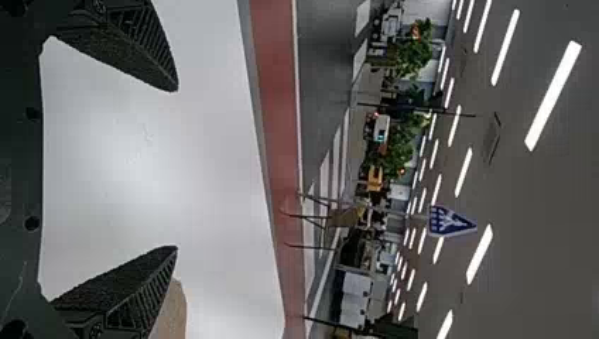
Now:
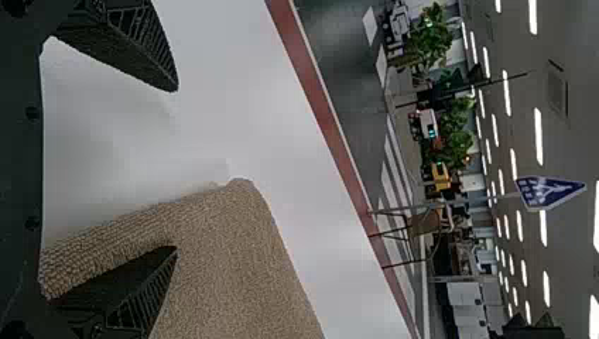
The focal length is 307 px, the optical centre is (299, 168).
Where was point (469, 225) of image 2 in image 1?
[383, 228]
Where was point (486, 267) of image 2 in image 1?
[384, 267]
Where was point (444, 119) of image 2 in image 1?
[396, 128]
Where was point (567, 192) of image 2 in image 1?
[462, 228]
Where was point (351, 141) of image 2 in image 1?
[304, 123]
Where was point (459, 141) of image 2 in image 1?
[401, 153]
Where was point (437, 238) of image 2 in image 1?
[352, 231]
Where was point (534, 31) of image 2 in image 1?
[494, 82]
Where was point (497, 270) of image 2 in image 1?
[392, 272]
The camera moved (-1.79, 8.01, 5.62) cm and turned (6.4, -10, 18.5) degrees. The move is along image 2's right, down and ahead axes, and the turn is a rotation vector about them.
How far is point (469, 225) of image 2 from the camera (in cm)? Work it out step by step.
Same point in image 1: (383, 228)
Lens distortion: small
With the camera's turn undone = (383, 228) rotated by (-6.4, 10, -18.5) degrees = (469, 228)
Parallax in y = 228 - 225 = 3 px, too small to triangulate
Depth by eye ≈ 765.8 cm
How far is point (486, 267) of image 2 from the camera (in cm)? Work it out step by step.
Same point in image 1: (384, 267)
Lens distortion: small
With the camera's turn undone = (384, 267) rotated by (-6.4, 10, -18.5) degrees = (486, 270)
Parallax in y = 270 - 267 = 3 px, too small to triangulate
Depth by eye ≈ 773.5 cm
